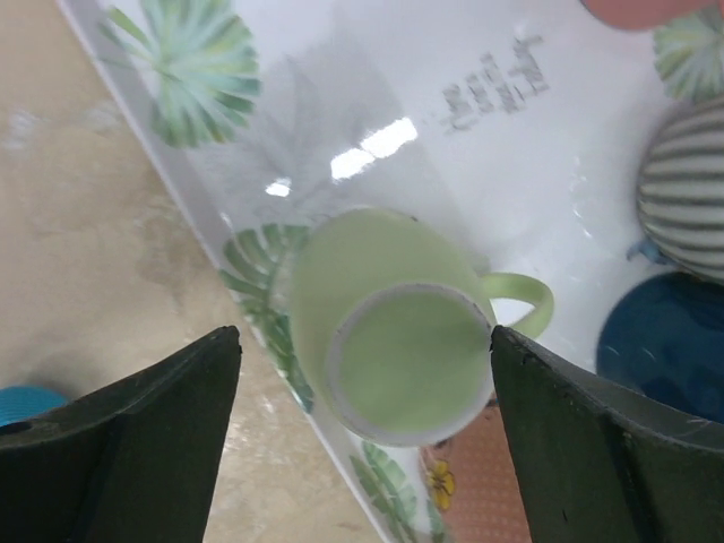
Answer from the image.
Compare the green mug seen at (390, 310) and the dark blue mug seen at (707, 347): which one is closer to the gripper's fingertips?
Answer:
The green mug.
Straight-line check: does the leaf-print tray seen at (467, 113) lie within 3 inches of the fingertips?
Answer:
No.
